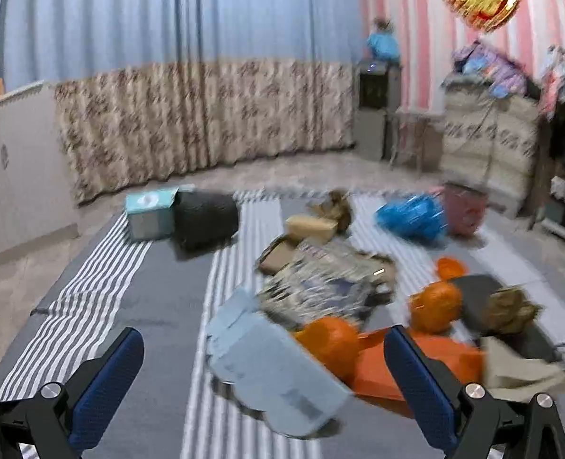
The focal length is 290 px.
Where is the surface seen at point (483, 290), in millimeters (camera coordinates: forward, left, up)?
(251, -214, -60)

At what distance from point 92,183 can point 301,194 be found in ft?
6.518

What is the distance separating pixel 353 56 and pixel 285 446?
131.41 inches

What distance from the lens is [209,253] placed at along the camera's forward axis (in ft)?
1.129

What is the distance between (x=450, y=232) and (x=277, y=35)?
2557 mm

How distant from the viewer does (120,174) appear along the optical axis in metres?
1.977

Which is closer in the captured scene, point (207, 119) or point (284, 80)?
point (207, 119)

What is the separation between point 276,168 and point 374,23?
1.970 meters

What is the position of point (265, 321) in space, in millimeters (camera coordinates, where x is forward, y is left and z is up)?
(185, 11, -60)

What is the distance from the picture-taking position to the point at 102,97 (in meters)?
1.665

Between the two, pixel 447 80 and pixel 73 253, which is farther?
pixel 447 80

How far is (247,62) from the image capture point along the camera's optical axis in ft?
7.268

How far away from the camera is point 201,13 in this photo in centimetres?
179.4

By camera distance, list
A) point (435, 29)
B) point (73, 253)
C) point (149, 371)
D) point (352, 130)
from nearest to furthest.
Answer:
point (149, 371) → point (73, 253) → point (435, 29) → point (352, 130)

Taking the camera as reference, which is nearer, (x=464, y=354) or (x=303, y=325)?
(x=464, y=354)

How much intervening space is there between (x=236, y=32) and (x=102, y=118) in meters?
1.286

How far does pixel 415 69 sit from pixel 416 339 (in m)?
3.039

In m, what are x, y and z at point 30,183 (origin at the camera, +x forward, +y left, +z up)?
(1.118, 1.340, 0.276)

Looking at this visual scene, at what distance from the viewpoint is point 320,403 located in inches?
6.01

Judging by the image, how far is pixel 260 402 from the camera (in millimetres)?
162

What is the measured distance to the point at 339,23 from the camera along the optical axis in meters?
2.453

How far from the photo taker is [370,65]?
8.198 ft

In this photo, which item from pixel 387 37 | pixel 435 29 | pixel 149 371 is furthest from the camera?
pixel 387 37
